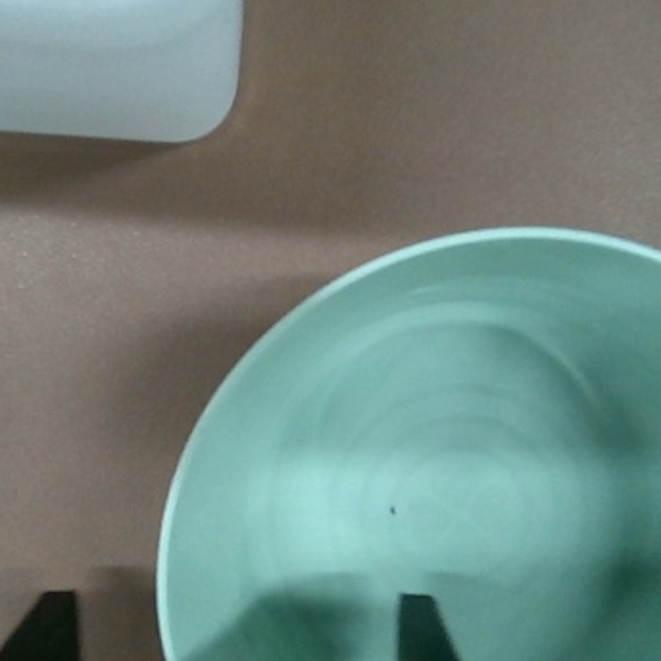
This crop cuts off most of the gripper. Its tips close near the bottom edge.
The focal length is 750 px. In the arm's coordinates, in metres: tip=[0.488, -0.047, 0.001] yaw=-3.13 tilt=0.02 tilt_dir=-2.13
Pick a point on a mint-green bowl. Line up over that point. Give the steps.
Mint-green bowl: at (548, 431)
Where the gripper would land: (236, 654)
Gap right in the image ≈ 0.071 m
Gap up in the image ≈ 0.048 m
Image right, in the arm's axes = (cos(yaw), sin(yaw)) = (cos(-3.13), sin(-3.13)) = (-1.000, -0.012)
Image up, in the arm's axes = (-sin(yaw), cos(yaw)) = (0.012, -1.000)
Move = gap right * image right + gap up * image up = 0.071 * (-1.000, -0.012) + 0.048 * (0.012, -1.000) = (-0.070, -0.049) m
Goal = tip + move = (0.488, -0.047) + (-0.070, -0.049) = (0.418, -0.096) m
Length of the move = sqrt((-0.070)^2 + (-0.049)^2) = 0.085 m
Lined up before moving (within 0.02 m)? 0.085 >= 0.02, so no
